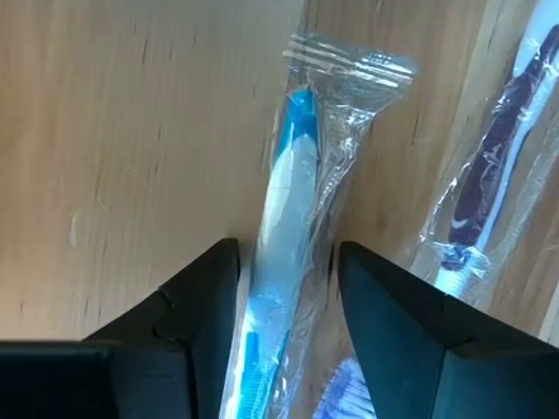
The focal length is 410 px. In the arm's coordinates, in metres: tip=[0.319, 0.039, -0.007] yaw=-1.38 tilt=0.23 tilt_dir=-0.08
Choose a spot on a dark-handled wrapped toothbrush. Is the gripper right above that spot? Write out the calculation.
Dark-handled wrapped toothbrush: at (502, 153)
Where the gripper would land: (289, 266)
Gap right in the picture ≈ 0.046 m
Gap up in the picture ≈ 0.030 m
Picture right, in the arm's axes = (cos(yaw), sin(yaw)) = (cos(-1.38), sin(-1.38)) = (0.190, -0.982)
Picture up, in the arm's axes = (-sin(yaw), cos(yaw)) = (0.982, 0.190)
Move = gap right × picture right + gap up × picture up = 0.046 × (0.190, -0.982) + 0.030 × (0.982, 0.190) = (0.038, -0.039) m
Target = tip + move = (0.319, 0.039) + (0.038, -0.039) = (0.357, 0.000) m
Length of the move = √(0.038² + (-0.039)²) = 0.054 m
Lined up (within 0.02 m)? 0.054 ≥ 0.02, so no
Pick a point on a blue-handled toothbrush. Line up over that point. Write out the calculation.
Blue-handled toothbrush: at (280, 204)
Where the gripper would land: (289, 266)
Gap right in the picture ≈ -0.004 m
Gap up in the picture ≈ 0.018 m
Picture right, in the arm's axes = (cos(yaw), sin(yaw)) = (cos(-1.38), sin(-1.38)) = (0.190, -0.982)
Picture up, in the arm's axes = (-sin(yaw), cos(yaw)) = (0.982, 0.190)
Move = gap right × picture right + gap up × picture up = -0.004 × (0.190, -0.982) + 0.018 × (0.982, 0.190) = (0.017, 0.007) m
Target = tip + move = (0.319, 0.039) + (0.017, 0.007) = (0.336, 0.046) m
Length of the move = √(0.017² + 0.007²) = 0.018 m
Lined up before moving (within 0.02 m)? 0.018 < 0.02, so yes
